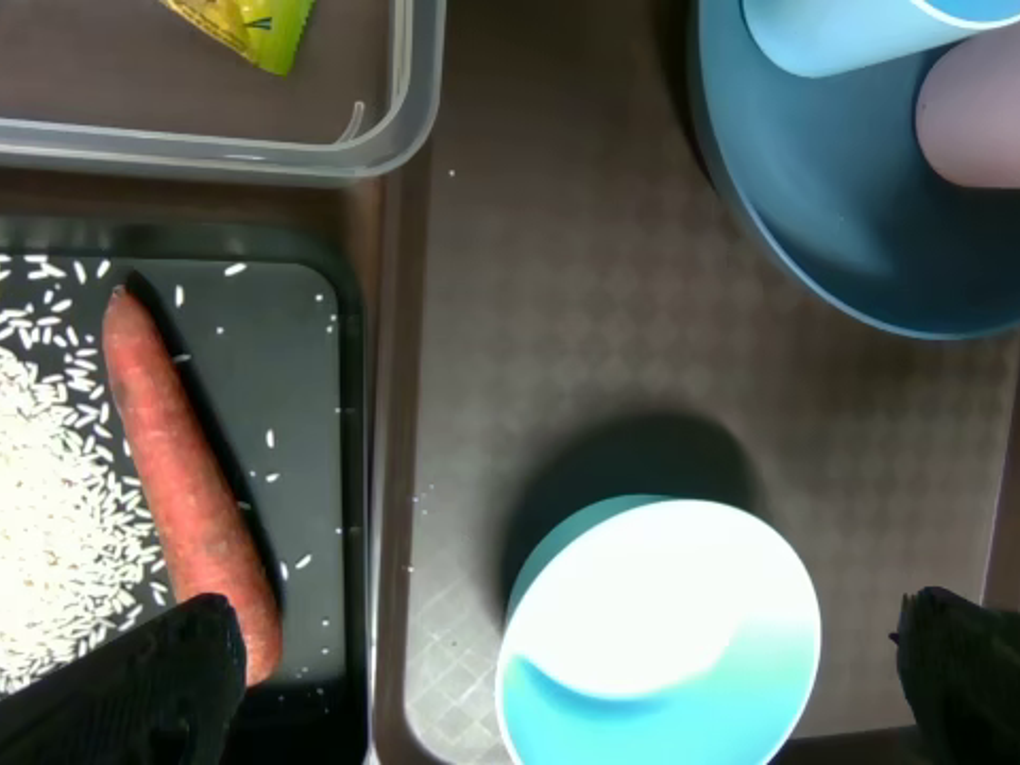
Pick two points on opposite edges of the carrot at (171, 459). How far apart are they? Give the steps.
Real size ≈ 13.1 cm
Edge pixels: (110, 302), (257, 680)
Apparent size = √((257 - 110)² + (680 - 302)²) = 406 px
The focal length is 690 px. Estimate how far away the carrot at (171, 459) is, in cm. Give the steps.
Depth = focal length × real size / apparent size = 690 × 13.1 / 406 = 22.3 cm
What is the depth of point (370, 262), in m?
0.239
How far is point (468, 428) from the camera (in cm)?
25.5
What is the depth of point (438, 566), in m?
0.259
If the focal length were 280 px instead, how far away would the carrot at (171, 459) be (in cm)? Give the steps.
Depth = focal length × real size / apparent size = 280 × 13.1 / 406 = 9.0 cm
